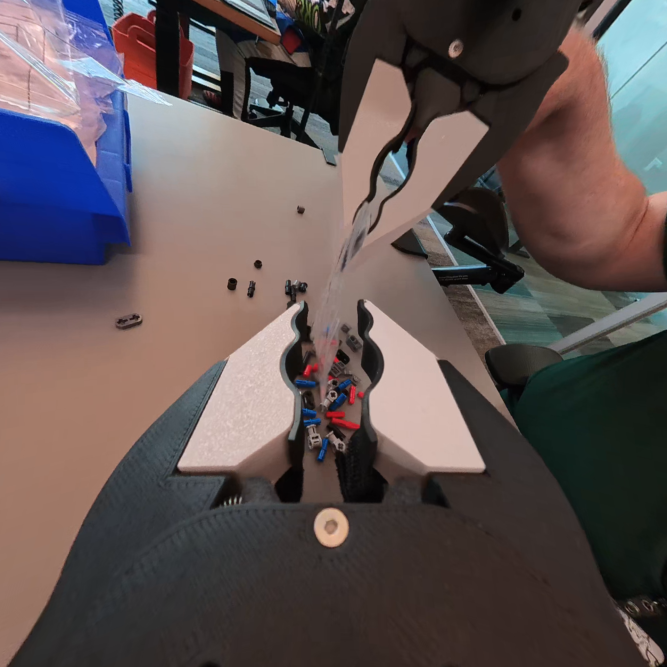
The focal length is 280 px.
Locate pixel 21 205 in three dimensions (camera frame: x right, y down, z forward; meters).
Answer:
(-0.169, -0.069, 0.151)

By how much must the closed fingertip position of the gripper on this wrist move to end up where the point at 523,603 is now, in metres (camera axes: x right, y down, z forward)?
(0.028, 0.055, -0.111)

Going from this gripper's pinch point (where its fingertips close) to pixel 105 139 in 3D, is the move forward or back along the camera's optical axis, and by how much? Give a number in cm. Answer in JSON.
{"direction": "forward", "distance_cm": 5.1}

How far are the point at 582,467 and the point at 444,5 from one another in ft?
1.21

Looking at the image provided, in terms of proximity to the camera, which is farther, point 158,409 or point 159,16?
point 159,16

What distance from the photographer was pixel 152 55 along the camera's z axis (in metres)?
1.39

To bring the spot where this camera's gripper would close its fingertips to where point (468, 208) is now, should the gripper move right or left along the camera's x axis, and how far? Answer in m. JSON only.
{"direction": "right", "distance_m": 0.145}

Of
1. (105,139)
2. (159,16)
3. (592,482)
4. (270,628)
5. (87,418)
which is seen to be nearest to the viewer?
(270,628)

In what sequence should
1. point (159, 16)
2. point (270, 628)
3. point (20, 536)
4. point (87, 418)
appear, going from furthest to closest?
point (159, 16)
point (87, 418)
point (20, 536)
point (270, 628)

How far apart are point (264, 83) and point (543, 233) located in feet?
9.97

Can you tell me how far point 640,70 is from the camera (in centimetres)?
228.0

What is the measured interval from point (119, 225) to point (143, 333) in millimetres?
70

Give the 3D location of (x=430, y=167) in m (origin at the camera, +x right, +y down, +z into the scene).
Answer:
(0.049, -0.084, 0.142)

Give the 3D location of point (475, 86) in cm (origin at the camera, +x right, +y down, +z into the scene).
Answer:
(6.3, -11.1, 12.5)

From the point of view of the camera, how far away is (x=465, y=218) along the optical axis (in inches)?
12.53

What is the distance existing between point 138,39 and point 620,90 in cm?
363.9

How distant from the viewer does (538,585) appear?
0.140ft

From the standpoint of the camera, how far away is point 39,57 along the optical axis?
0.17 metres

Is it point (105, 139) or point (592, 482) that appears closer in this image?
point (105, 139)

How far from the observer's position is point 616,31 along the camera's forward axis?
93.61 inches

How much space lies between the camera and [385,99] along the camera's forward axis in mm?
135

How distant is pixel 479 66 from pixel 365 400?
0.15 metres

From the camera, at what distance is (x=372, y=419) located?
0.240 feet

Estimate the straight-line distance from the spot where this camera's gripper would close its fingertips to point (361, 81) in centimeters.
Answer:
10.8

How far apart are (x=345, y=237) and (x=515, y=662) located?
164mm

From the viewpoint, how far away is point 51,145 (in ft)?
0.43

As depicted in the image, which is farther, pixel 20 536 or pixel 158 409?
pixel 158 409
